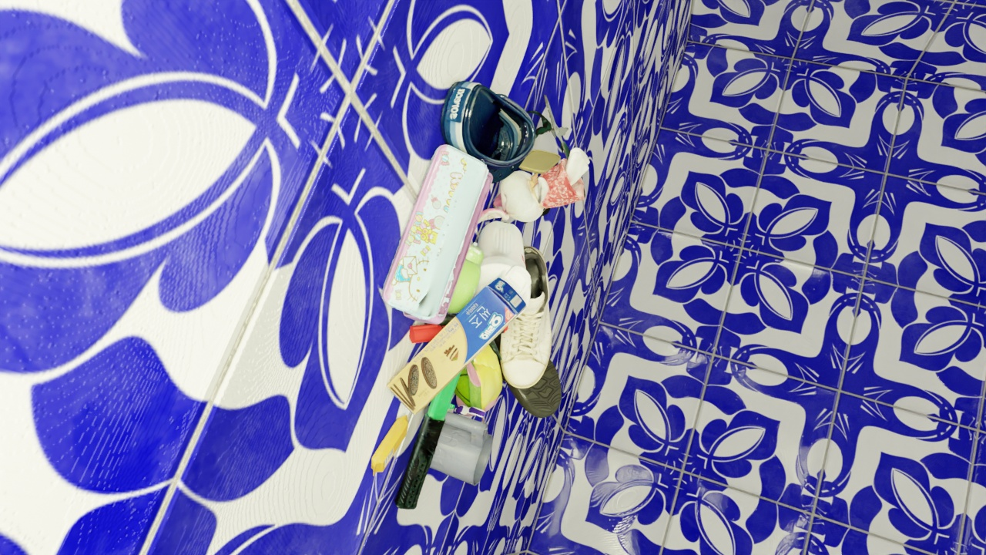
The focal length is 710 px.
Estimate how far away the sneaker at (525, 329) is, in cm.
116.7
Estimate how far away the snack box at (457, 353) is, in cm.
92.1
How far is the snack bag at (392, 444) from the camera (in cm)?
97.6
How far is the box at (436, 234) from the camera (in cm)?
88.4
